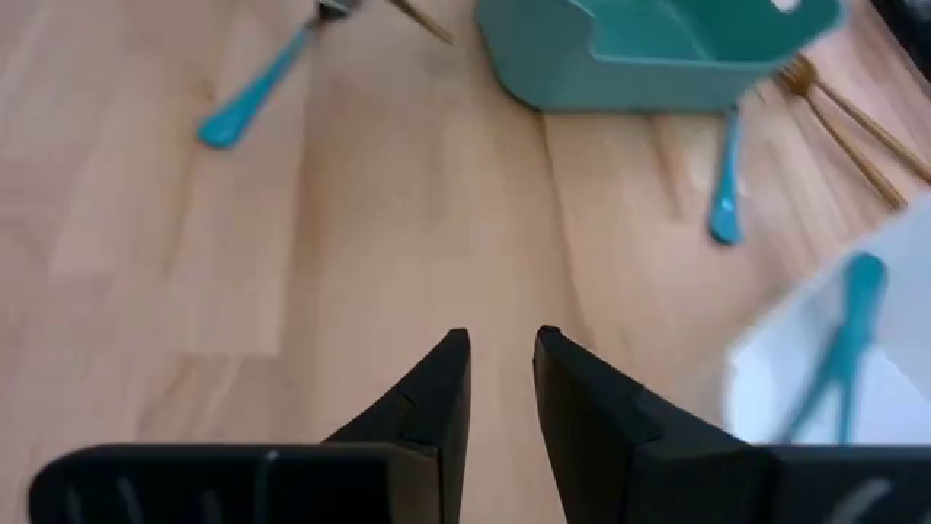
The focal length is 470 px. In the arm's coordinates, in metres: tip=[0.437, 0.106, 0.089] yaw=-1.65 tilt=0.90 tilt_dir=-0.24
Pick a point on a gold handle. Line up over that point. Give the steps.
Gold handle: at (877, 179)
Going straight down, the gripper lands at: (441, 426)
Gap right in the image ≈ 0.308 m
Gap up in the image ≈ 0.180 m
Image right, in the arm's axes = (cos(yaw), sin(yaw)) = (cos(-1.65), sin(-1.65)) = (-0.079, -0.997)
Image up, in the arm's axes = (-sin(yaw), cos(yaw)) = (0.997, -0.079)
Move = gap right * image right + gap up * image up = 0.308 * (-0.079, -0.997) + 0.180 * (0.997, -0.079) = (0.155, -0.321) m
New position = tip + move = (0.437, 0.106) + (0.155, -0.321) = (0.592, -0.215) m
Length of the move = sqrt(0.155^2 + (-0.321)^2) = 0.356 m
Lined up before moving (within 0.02 m)? 0.356 >= 0.02, so no
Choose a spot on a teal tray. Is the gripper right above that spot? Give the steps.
Teal tray: at (586, 51)
Going straight down, the gripper lands at: (441, 426)
Gap right in the image ≈ 0.060 m
Gap up in the image ≈ 0.174 m
Image right, in the arm's axes = (cos(yaw), sin(yaw)) = (cos(-1.65), sin(-1.65)) = (-0.079, -0.997)
Image up, in the arm's axes = (-sin(yaw), cos(yaw)) = (0.997, -0.079)
Move = gap right * image right + gap up * image up = 0.060 * (-0.079, -0.997) + 0.174 * (0.997, -0.079) = (0.169, -0.074) m
New position = tip + move = (0.437, 0.106) + (0.169, -0.074) = (0.606, 0.032) m
Length of the move = sqrt(0.169^2 + (-0.074)^2) = 0.184 m
Lined up (within 0.02 m)? 0.184 >= 0.02, so no
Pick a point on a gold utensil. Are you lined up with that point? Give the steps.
Gold utensil: at (800, 73)
Going straight down, the gripper lands at: (441, 426)
Gap right in the image ≈ 0.265 m
Gap up in the image ≈ 0.264 m
Image right, in the arm's axes = (cos(yaw), sin(yaw)) = (cos(-1.65), sin(-1.65)) = (-0.079, -0.997)
Image up, in the arm's axes = (-sin(yaw), cos(yaw)) = (0.997, -0.079)
Move = gap right * image right + gap up * image up = 0.265 * (-0.079, -0.997) + 0.264 * (0.997, -0.079) = (0.242, -0.285) m
New position = tip + move = (0.437, 0.106) + (0.242, -0.285) = (0.679, -0.179) m
Length of the move = sqrt(0.242^2 + (-0.285)^2) = 0.374 m
Lined up (within 0.02 m)? 0.374 >= 0.02, so no
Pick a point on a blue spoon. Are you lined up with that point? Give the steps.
Blue spoon: at (722, 217)
Going straight down, the gripper lands at: (441, 426)
Gap right in the image ≈ 0.166 m
Gap up in the image ≈ 0.126 m
Image right, in the arm's axes = (cos(yaw), sin(yaw)) = (cos(-1.65), sin(-1.65)) = (-0.079, -0.997)
Image up, in the arm's axes = (-sin(yaw), cos(yaw)) = (0.997, -0.079)
Move = gap right * image right + gap up * image up = 0.166 * (-0.079, -0.997) + 0.126 * (0.997, -0.079) = (0.113, -0.175) m
New position = tip + move = (0.437, 0.106) + (0.113, -0.175) = (0.550, -0.069) m
Length of the move = sqrt(0.113^2 + (-0.175)^2) = 0.208 m
Lined up (within 0.02 m)? 0.208 >= 0.02, so no
